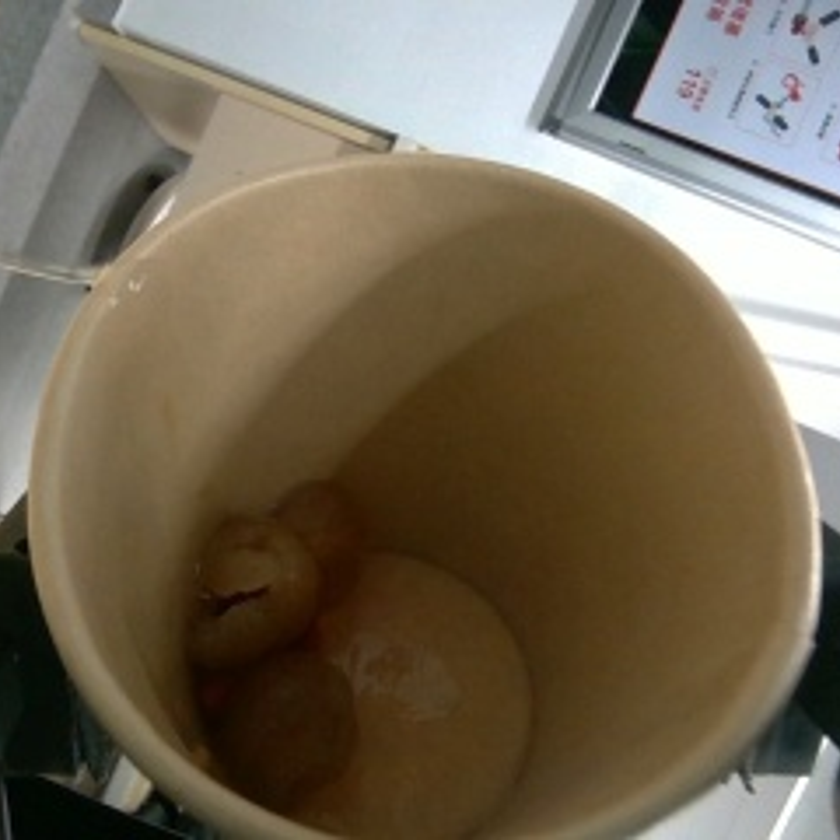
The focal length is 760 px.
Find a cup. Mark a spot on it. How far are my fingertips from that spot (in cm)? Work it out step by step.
Where the fingertips would meet: pixel (376, 463), depth ≈ 11.2 cm
Cup: pixel (407, 323), depth ≈ 11.2 cm
Ahead = object depth − fingertip depth = 11.2 − 11.2 = 0.0 cm
Right of the fingertips ≈ 0.5 cm
Down from the fingertips ≈ -2.1 cm
Distance = √(ahead² + right² + down²) = √(0.0² + 0.5² + (-2.1)²) = 2.2 cm
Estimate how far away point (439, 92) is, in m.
1.382
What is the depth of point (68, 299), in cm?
188.5
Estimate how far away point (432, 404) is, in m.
0.127
